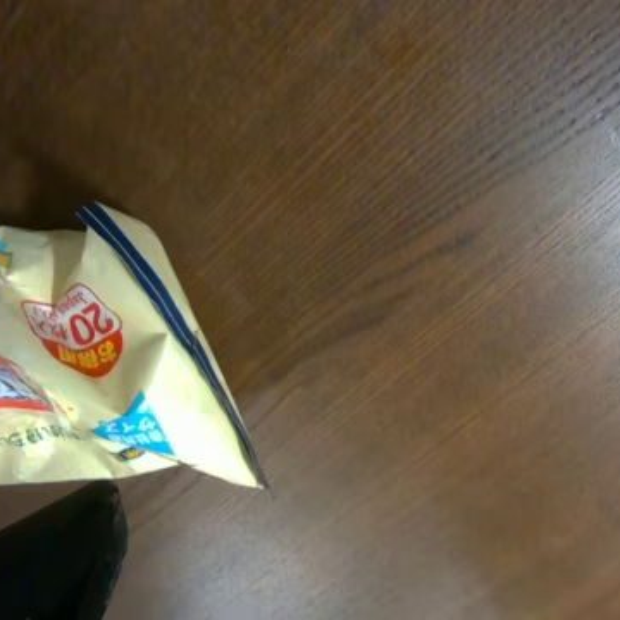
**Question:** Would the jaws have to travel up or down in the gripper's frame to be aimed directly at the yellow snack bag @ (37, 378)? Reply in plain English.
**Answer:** In the end effector's frame, pointing straight at the yellow snack bag @ (37, 378) requires the gripper to move down.

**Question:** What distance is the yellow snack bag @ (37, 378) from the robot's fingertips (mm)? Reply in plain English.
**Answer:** The distance from the fingertips to the yellow snack bag is 154 mm.

